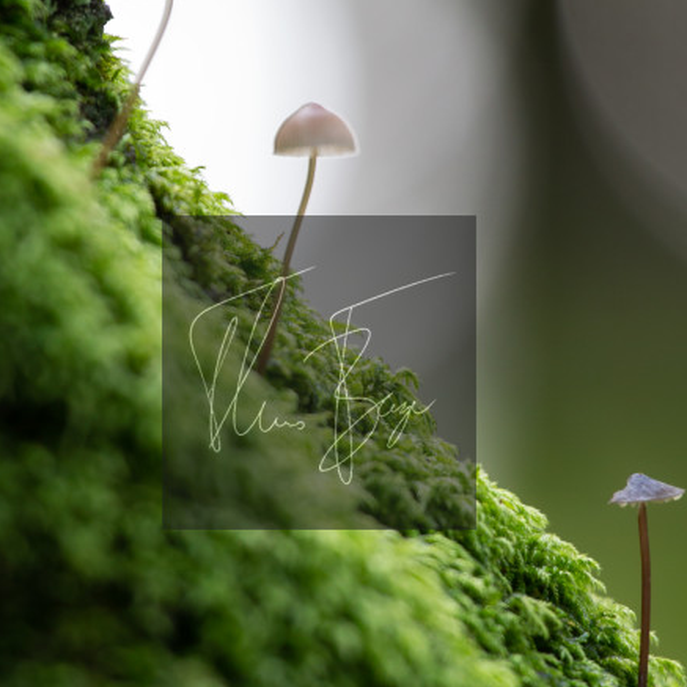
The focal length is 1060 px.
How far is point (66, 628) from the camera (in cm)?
6.1
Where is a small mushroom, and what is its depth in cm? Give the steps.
Pixel: (310, 146)
Opposite edges: (261, 371), (321, 104)
Size in the image = √((321 - 261)² + (371 - 104)²) = 274 px
True size ≈ 3.1 cm
Depth = focal length · true size / size in the image = 1060 · 3.1 / 274 = 12.0 cm
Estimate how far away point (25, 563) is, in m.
0.06
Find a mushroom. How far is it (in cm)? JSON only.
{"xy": [642, 500], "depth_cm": 10.8}
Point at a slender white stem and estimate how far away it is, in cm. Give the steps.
Pixel: (286, 269)
Opposite edges: (260, 371), (315, 153)
Size in the image = √((315 - 260)² + (371 - 153)²) = 225 px
True size ≈ 2.1 cm
Depth = focal length · true size / size in the image = 1060 · 2.1 / 225 = 9.9 cm
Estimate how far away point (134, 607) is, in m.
0.06
